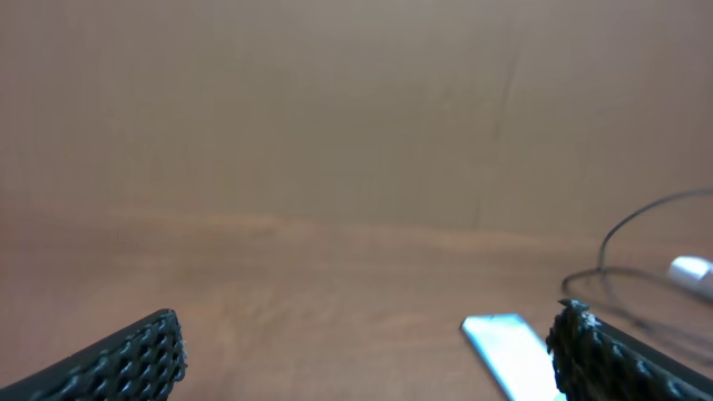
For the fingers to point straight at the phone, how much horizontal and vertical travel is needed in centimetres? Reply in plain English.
It needs 16.2 centimeters right and 23.6 centimeters down.
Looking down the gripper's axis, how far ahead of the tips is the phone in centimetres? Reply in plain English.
Still 20.8 centimeters.
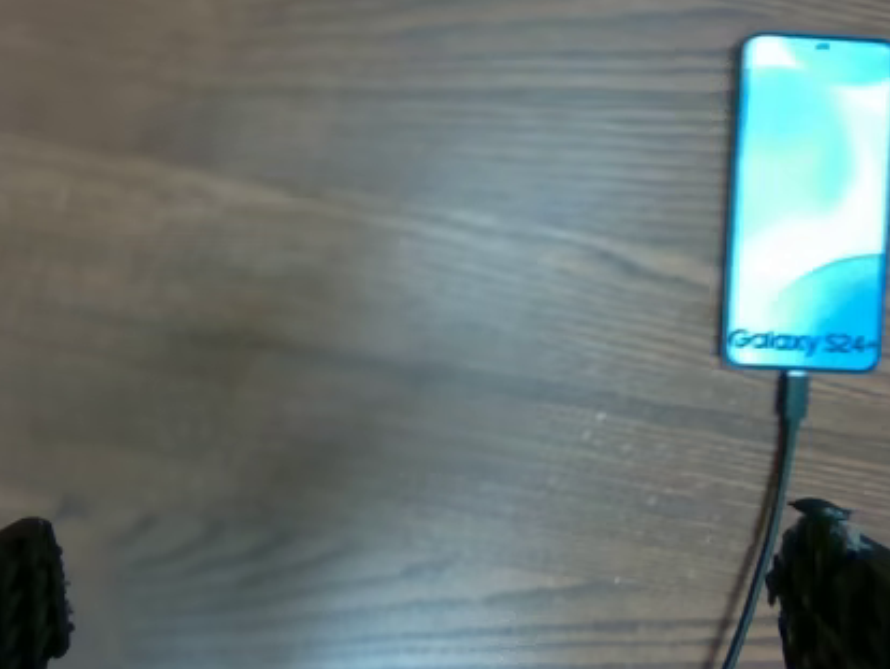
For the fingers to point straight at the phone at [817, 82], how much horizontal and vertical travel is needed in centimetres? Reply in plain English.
It needs 19.5 centimeters right and 2.5 centimeters up.
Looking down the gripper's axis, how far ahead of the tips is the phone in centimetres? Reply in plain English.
Still 26.8 centimeters.
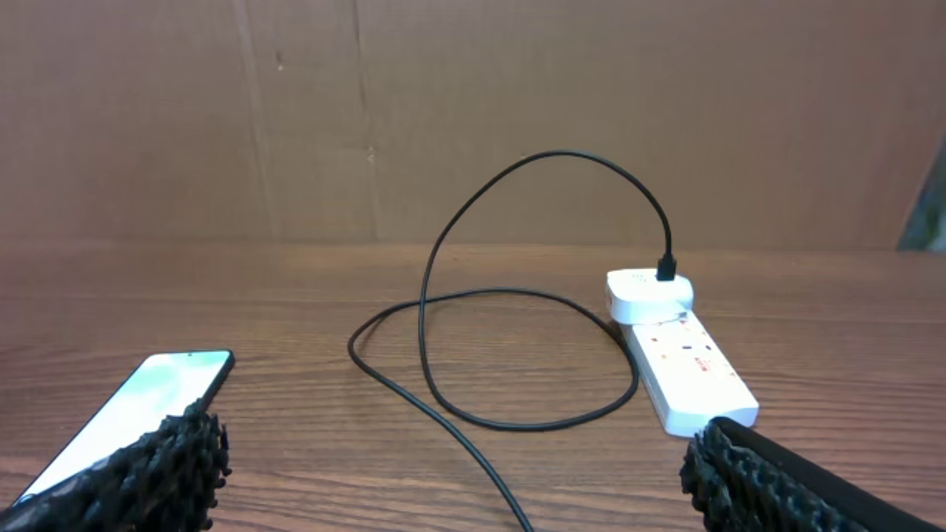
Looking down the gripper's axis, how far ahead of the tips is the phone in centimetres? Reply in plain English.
Still 23.5 centimeters.
